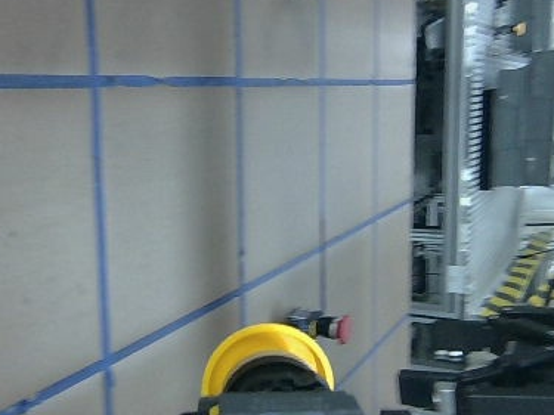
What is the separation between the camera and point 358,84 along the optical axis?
1.122m

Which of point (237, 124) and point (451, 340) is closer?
point (451, 340)

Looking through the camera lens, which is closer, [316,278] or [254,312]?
[254,312]

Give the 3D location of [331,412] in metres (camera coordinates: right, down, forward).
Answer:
(0.012, 0.045, 0.153)

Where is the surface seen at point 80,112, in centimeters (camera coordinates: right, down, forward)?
(-15.7, -7.6, 54.5)

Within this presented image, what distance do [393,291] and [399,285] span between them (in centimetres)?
3.1

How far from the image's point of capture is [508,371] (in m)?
0.429

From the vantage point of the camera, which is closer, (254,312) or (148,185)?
(148,185)

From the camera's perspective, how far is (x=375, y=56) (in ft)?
3.909

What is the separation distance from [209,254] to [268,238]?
14.2cm

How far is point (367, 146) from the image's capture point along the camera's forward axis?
3.902 feet

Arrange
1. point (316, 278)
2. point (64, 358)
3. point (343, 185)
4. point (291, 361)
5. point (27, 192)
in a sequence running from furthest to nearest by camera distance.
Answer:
point (343, 185)
point (316, 278)
point (64, 358)
point (27, 192)
point (291, 361)

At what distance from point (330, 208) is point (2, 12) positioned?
25.84 inches

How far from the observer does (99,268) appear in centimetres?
57.9

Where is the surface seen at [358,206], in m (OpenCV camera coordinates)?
(0.137, -0.003, 1.175)

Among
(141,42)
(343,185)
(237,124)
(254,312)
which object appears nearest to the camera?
(141,42)

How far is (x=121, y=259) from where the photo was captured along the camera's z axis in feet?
1.989

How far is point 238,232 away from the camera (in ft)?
2.619

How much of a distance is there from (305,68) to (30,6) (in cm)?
49.0

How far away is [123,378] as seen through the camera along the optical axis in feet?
2.027

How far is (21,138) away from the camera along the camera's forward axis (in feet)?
1.613

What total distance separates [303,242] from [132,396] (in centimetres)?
39.8

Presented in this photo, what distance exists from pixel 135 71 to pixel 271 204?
310 mm
